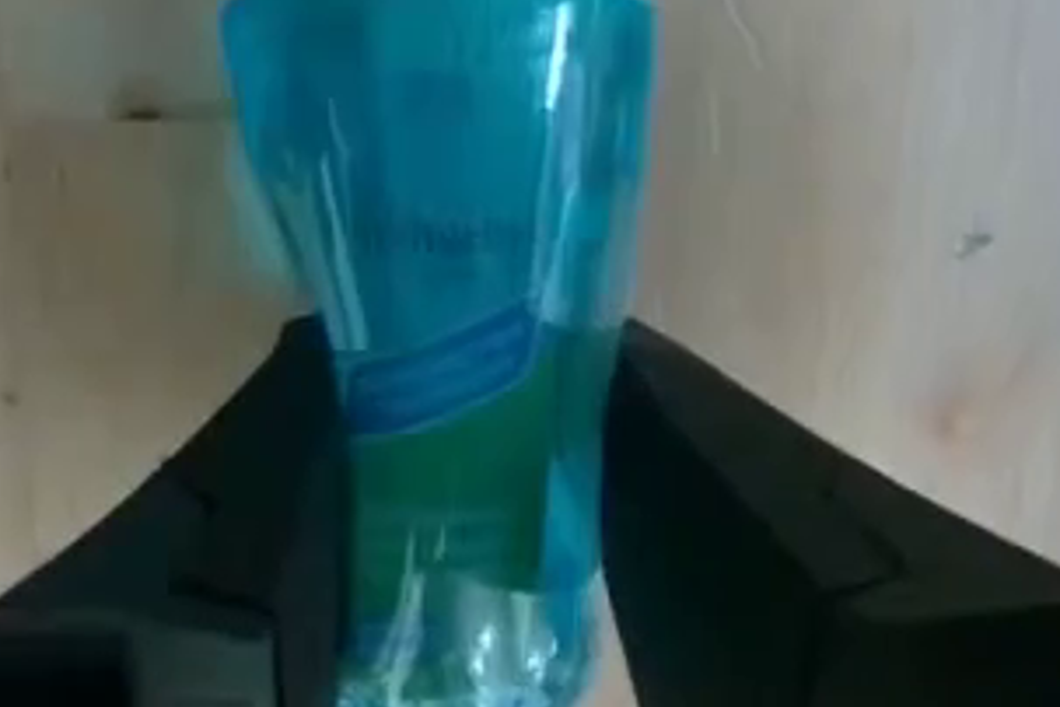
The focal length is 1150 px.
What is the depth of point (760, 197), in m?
0.094
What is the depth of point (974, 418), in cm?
10.2
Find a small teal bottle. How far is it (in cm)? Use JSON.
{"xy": [442, 40], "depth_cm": 7.9}
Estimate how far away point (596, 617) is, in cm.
9.6
